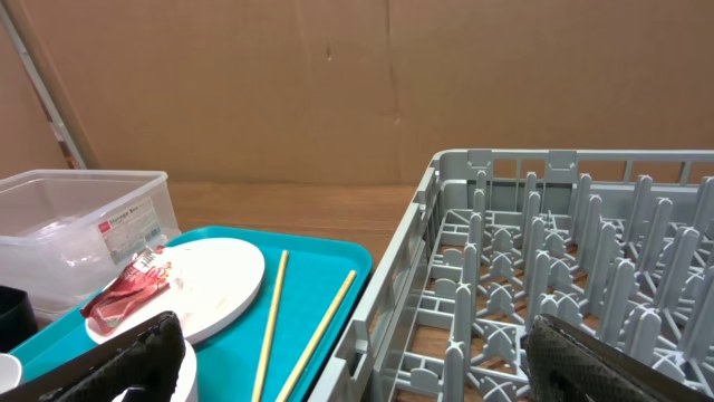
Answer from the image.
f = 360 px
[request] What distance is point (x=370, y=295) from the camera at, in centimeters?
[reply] about 23.7 centimeters
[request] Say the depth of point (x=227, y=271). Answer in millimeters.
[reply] about 439 millimeters
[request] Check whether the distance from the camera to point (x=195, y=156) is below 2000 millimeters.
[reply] yes
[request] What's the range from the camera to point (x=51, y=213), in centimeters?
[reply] about 64.1 centimeters
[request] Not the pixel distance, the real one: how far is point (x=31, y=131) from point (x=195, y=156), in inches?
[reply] about 19.3 inches
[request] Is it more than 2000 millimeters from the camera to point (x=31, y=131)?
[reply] no
